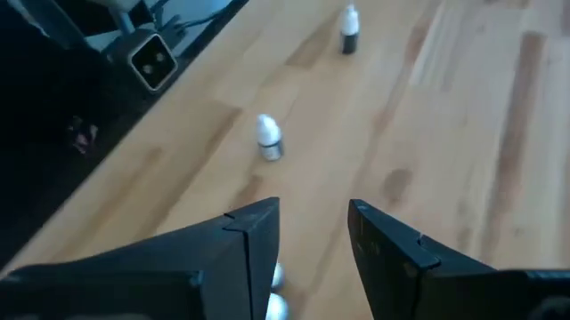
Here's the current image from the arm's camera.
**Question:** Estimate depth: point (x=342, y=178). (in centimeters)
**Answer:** 23.5

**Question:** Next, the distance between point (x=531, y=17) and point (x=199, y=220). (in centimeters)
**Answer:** 39.4

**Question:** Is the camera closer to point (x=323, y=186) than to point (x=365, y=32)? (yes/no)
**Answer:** yes

